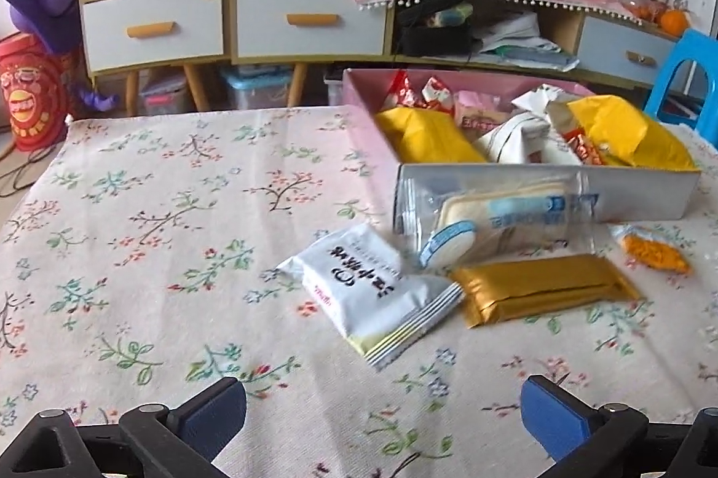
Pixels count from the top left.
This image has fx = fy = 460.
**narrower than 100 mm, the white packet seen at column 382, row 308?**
Yes.

